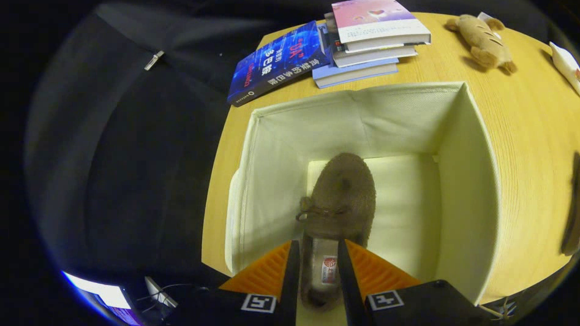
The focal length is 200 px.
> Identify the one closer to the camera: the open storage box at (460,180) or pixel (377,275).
Pixel (377,275).
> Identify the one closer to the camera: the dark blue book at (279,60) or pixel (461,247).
Pixel (461,247).
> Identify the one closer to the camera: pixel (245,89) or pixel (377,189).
Pixel (377,189).
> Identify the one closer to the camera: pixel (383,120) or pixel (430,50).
Pixel (383,120).
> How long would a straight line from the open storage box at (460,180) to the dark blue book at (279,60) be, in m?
0.396m.
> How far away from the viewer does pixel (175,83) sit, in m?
0.648m.
